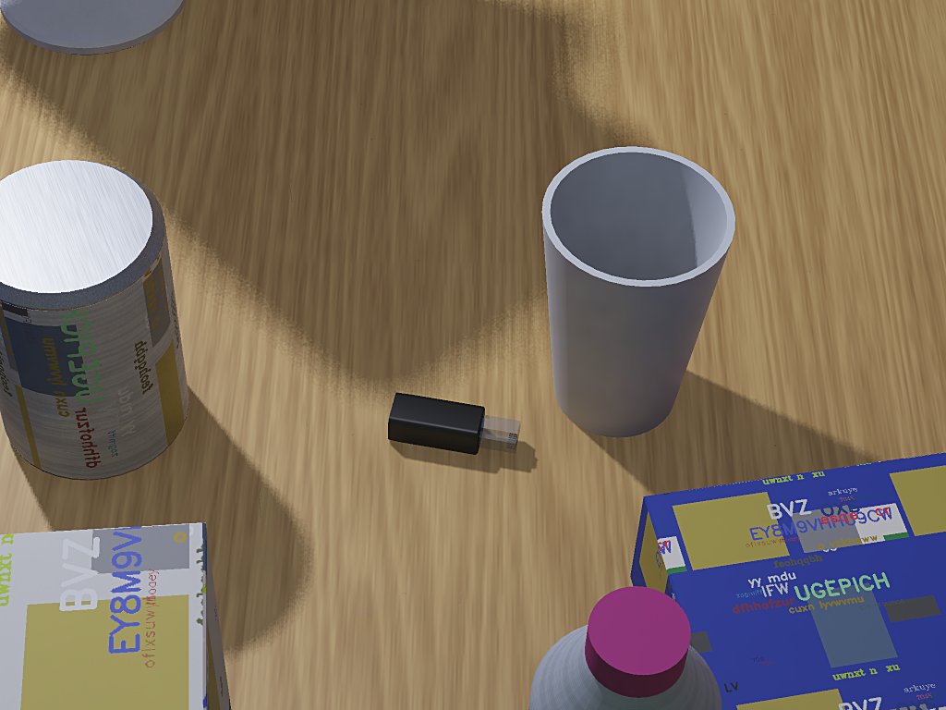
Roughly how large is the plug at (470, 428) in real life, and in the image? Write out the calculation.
Physical size ≈ 5.2 cm
Opposite edges: (390, 415), (518, 437)
Apparent size = √((518 - 390)² + (437 - 415)²) = 130 px
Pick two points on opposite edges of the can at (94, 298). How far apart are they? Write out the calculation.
Physical size ≈ 12.5 cm
Opposite edges: (94, 162), (94, 479)
Apparent size = 479 - 162 = 317 px
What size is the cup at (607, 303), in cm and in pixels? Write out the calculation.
Physical size ≈ 11.7 cm
Opposite edges: (568, 417), (661, 151)
Apparent size = √((661 - 568)² + (417 - 151)²) = 282 px
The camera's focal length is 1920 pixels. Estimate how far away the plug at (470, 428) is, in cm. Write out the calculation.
Distance = focal length · physical size / apparent size = 1920 · 5.2 / 130 = 76.8 cm
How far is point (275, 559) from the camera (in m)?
0.733
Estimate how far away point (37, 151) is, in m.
0.870
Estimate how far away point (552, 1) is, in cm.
94.7
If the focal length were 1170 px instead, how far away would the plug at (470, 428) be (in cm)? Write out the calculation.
Distance = focal length · physical size / apparent size = 1170 · 5.2 / 130 = 46.8 cm
